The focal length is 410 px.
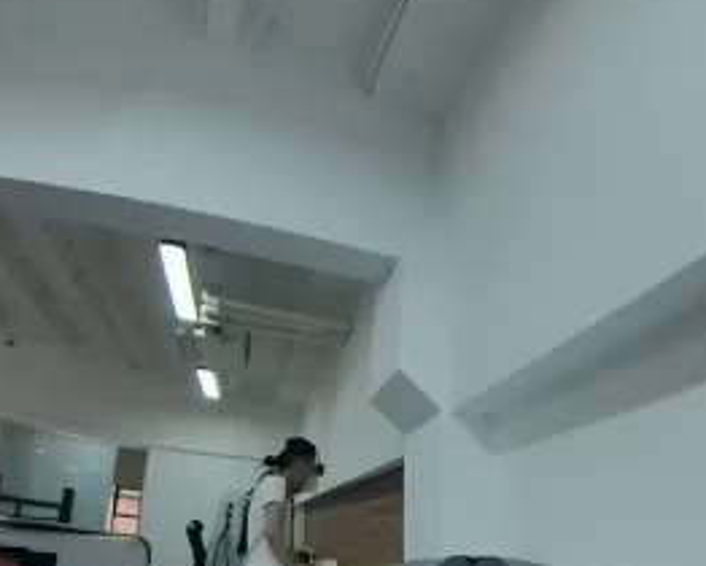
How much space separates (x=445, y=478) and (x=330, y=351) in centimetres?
314.9

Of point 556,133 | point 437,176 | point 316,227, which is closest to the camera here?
point 556,133

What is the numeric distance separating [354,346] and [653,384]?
2688mm

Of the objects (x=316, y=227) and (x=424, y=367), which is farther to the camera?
(x=316, y=227)

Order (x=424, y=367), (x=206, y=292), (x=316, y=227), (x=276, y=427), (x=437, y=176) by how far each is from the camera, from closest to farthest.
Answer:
(x=424, y=367), (x=316, y=227), (x=437, y=176), (x=206, y=292), (x=276, y=427)

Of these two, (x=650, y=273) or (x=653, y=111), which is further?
(x=653, y=111)

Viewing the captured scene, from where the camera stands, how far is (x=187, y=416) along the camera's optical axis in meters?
5.551

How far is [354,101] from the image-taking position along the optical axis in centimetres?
196.1

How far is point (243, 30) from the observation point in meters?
1.980

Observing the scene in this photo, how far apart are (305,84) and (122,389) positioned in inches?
205.80

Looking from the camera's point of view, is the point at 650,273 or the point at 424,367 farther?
the point at 424,367

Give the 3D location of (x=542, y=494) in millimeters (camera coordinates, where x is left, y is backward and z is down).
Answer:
(-466, -859, 535)

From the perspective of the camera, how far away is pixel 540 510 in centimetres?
84.8

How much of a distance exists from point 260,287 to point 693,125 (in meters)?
3.245

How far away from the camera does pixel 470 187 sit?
1456mm

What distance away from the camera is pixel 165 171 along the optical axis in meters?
1.529

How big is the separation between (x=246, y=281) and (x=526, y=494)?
9.472 feet

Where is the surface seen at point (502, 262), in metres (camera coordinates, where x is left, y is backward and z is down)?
(-0.405, -1.078, -0.065)

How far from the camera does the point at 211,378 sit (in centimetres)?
492.5

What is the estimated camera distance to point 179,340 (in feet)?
13.425

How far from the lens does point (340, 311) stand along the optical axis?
3.600 m

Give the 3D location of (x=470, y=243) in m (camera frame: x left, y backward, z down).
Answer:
(-0.383, -1.333, -0.138)

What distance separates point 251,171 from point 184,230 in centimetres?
32.8
